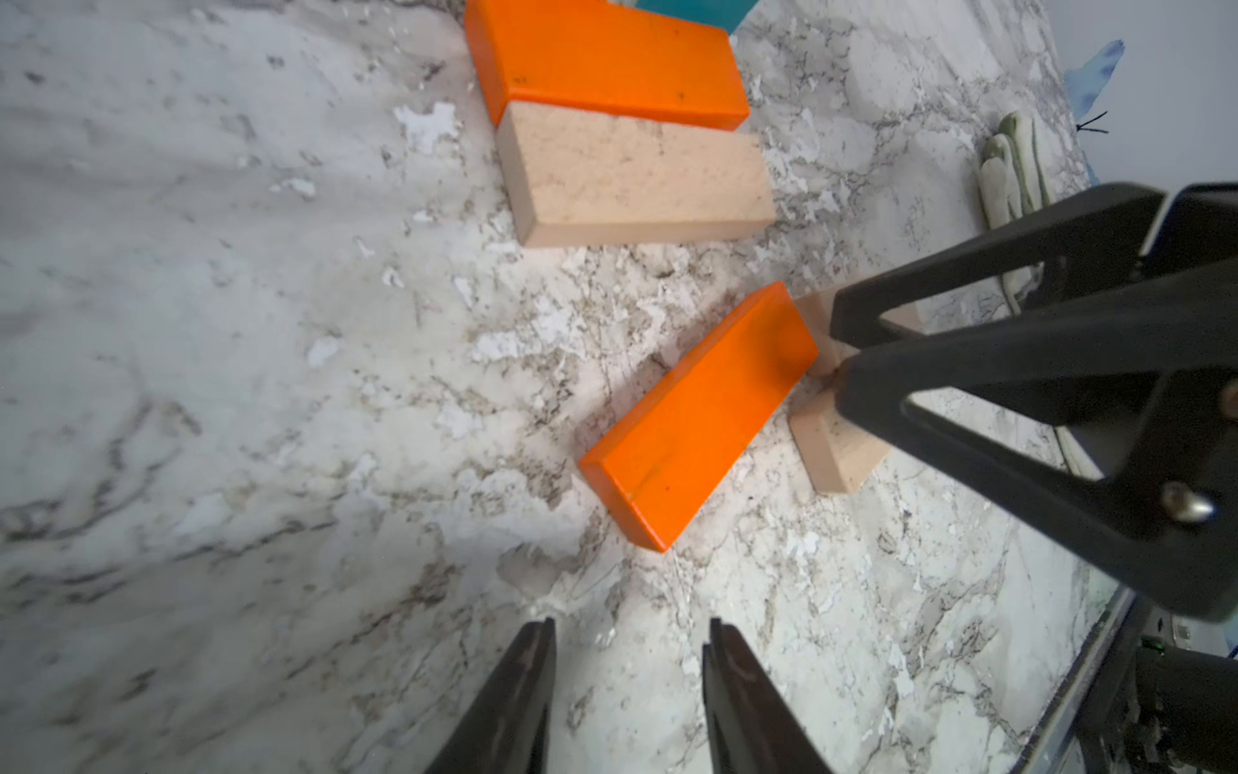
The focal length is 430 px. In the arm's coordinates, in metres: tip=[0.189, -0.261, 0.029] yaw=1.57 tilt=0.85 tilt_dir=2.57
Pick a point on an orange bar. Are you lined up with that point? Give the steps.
Orange bar: at (655, 469)
Spot straight below the gripper: (587, 617)
Gap right in the picture ≈ 0.010 m
Gap up in the picture ≈ 0.034 m
Picture right, in the arm's axes = (cos(yaw), sin(yaw)) = (cos(1.57), sin(1.57)) = (0.001, 1.000)
Picture up, in the arm's axes = (-sin(yaw), cos(yaw)) = (-1.000, 0.001)
Move = gap right × picture right + gap up × picture up = 0.010 × (0.001, 1.000) + 0.034 × (-1.000, 0.001) = (-0.034, 0.010) m
New position = tip + move = (0.189, -0.261) + (-0.034, 0.010) = (0.155, -0.251) m
Distance to move = √((-0.034)² + 0.010²) = 0.035 m
Lined up (within 0.02 m)? 0.035 ≥ 0.02, so no
